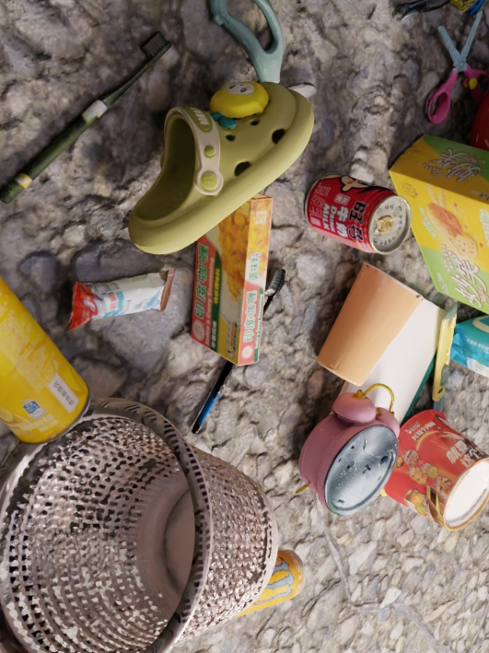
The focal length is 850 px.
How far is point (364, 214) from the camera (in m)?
0.818
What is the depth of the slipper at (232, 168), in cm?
68.5
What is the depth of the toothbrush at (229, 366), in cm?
85.1
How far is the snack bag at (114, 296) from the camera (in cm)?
72.7
